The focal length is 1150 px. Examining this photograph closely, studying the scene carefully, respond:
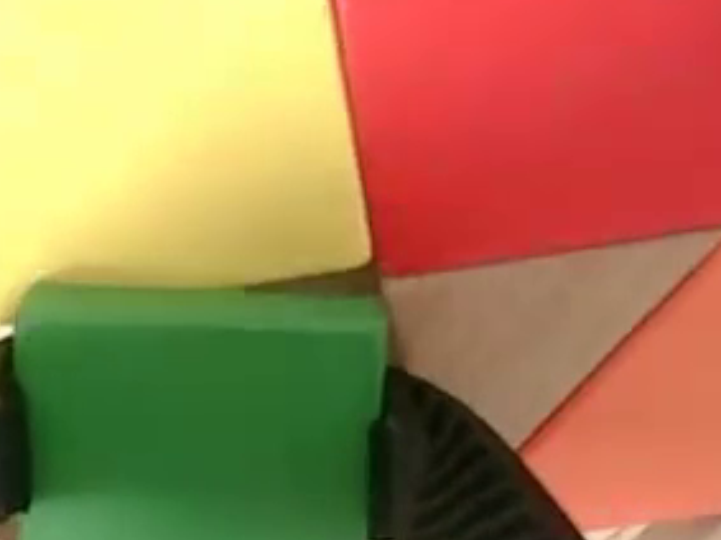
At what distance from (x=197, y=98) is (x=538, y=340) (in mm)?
46

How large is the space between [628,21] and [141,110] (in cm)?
4.8

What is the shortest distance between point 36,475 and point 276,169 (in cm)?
4.2

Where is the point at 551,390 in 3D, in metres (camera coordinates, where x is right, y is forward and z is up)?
(0.021, 0.131, -0.013)

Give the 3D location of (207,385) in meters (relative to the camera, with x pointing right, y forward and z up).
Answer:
(-0.016, 0.122, -0.012)

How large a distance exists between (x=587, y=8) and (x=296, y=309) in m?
0.042

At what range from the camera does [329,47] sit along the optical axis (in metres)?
0.112

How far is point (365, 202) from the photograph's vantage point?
0.120 m

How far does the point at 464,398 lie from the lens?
0.132 metres

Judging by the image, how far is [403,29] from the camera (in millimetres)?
111

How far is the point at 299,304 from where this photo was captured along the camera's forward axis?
12.4 cm

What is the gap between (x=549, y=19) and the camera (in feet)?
0.366

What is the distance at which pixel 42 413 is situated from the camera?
121mm

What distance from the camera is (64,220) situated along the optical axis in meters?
0.120

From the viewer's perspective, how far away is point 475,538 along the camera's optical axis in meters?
0.102

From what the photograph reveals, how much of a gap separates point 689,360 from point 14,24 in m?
0.079

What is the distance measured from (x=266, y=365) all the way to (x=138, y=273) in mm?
17

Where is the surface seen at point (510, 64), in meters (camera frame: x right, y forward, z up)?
(0.015, 0.114, 0.020)
